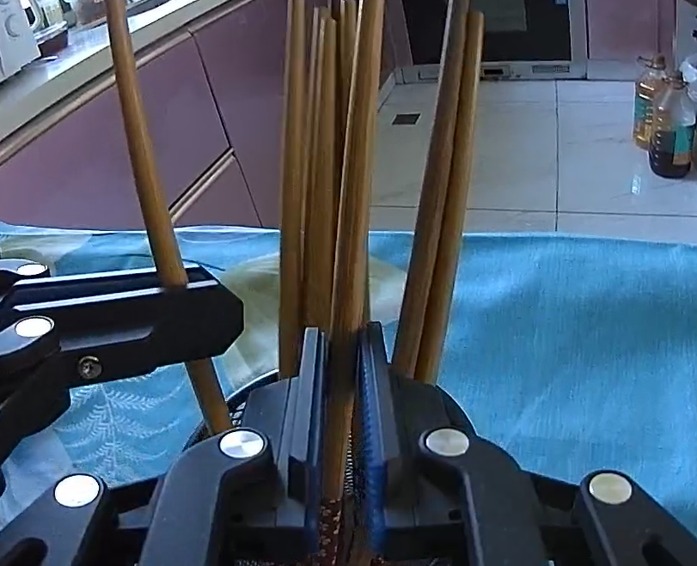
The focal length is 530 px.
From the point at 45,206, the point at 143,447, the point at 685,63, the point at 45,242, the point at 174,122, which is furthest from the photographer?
the point at 685,63

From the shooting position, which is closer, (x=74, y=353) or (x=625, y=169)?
(x=74, y=353)

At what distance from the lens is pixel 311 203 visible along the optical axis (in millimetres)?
134

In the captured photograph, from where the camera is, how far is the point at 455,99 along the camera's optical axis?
0.334 feet

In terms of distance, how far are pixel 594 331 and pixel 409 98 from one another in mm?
2191

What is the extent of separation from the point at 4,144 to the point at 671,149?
178.2 centimetres

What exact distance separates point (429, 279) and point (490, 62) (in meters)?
2.40

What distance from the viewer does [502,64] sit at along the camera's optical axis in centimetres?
219.5

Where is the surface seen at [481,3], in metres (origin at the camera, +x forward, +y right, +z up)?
(2.019, 0.595, 1.206)

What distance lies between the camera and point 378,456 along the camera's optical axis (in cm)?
8.2

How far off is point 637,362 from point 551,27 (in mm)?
2213

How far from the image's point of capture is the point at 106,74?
835 millimetres

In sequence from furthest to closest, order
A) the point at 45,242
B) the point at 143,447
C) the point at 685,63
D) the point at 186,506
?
the point at 685,63, the point at 45,242, the point at 143,447, the point at 186,506

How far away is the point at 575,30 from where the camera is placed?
195.5 cm

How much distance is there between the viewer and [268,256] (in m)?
0.35

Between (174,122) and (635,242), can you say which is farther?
(174,122)

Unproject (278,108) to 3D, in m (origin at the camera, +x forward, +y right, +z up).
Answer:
(1.420, -0.199, 0.488)

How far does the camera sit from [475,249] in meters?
0.33

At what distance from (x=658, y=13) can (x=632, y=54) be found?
23.4 centimetres

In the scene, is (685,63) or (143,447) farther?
(685,63)

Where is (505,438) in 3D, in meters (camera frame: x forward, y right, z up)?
(0.237, 0.074, -0.076)

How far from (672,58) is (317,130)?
219.8 centimetres

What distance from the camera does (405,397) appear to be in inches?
3.88
